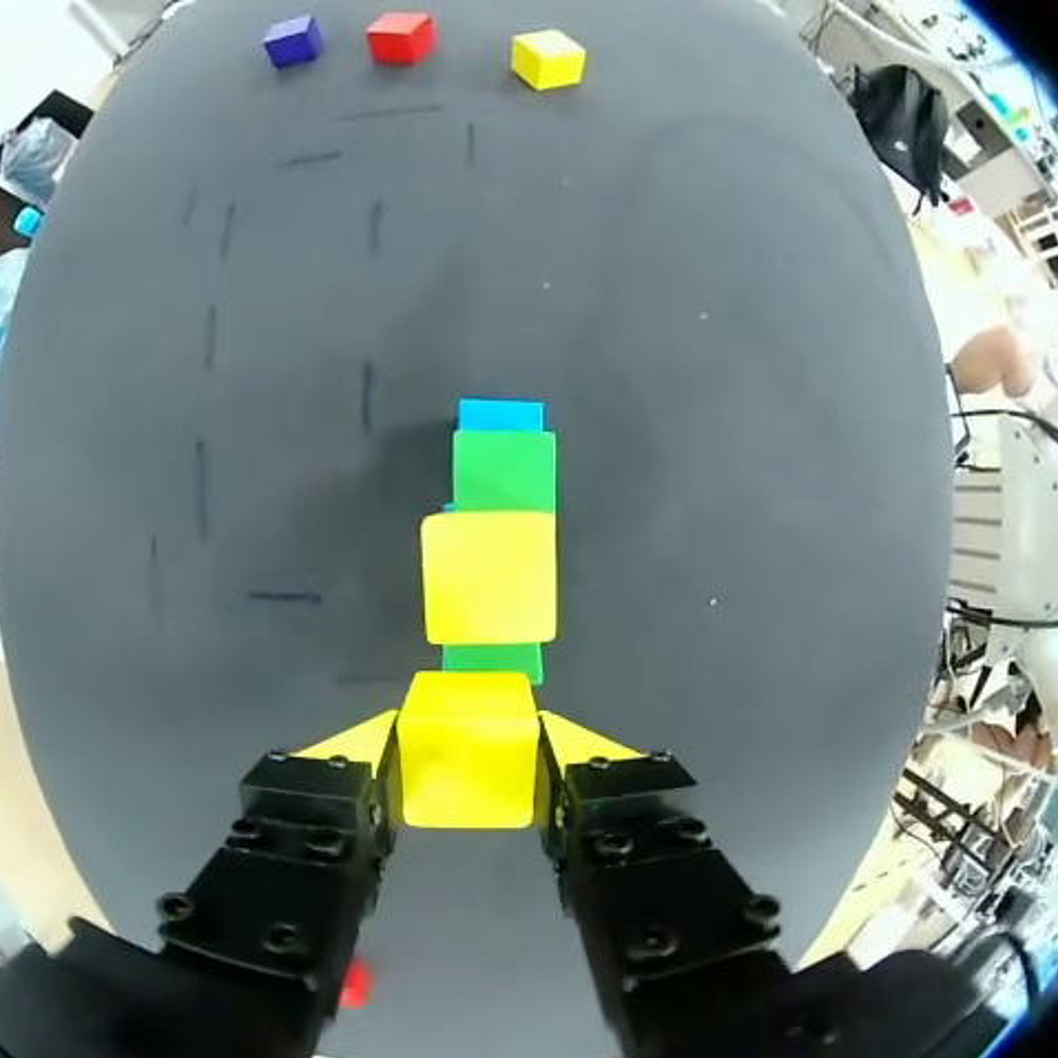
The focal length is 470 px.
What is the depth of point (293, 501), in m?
0.194
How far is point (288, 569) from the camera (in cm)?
19.7
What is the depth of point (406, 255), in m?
0.185
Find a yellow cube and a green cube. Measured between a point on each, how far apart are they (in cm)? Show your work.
Yellow cube: at (485, 563), depth ≈ 10.5 cm
Green cube: at (505, 470), depth ≈ 13.2 cm
Offset in the image plane ≈ 2.6 cm
Depth offset = 13.2 - 10.5 = 2.7 cm
Total distance = √(offset in the image plane² + depth offset²) = √(2.6² + 2.7²) = 3.7 cm
